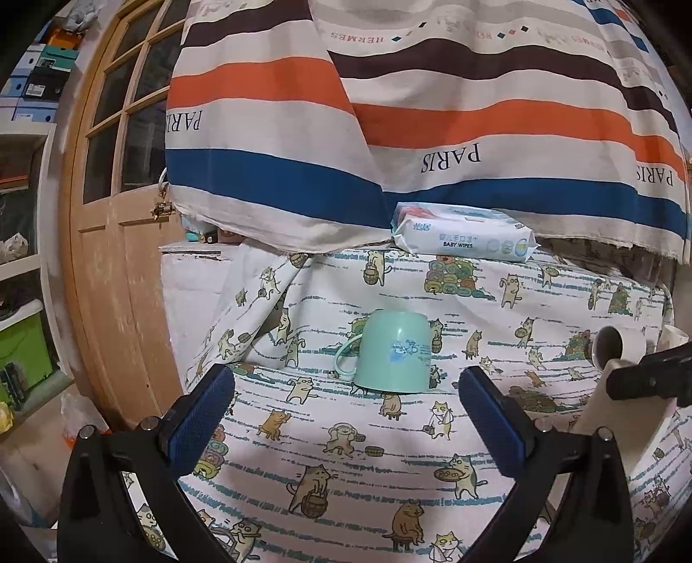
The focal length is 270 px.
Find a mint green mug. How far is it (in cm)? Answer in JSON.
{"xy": [392, 360], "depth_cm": 27.0}
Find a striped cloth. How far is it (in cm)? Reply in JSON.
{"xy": [308, 118], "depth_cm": 26.6}
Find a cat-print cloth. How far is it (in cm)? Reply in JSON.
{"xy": [325, 468], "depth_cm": 18.1}
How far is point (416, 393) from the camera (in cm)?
26.8
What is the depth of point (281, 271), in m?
0.312
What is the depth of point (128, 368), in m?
0.681
